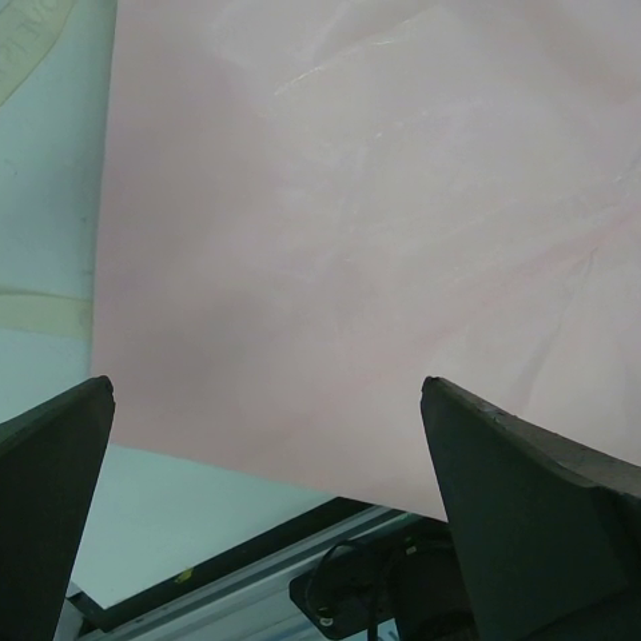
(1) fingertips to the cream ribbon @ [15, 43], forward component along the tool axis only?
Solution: Around 6.8in
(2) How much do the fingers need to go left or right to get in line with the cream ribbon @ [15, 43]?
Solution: Left 4.6in
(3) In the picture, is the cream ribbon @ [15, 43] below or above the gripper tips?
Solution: Above
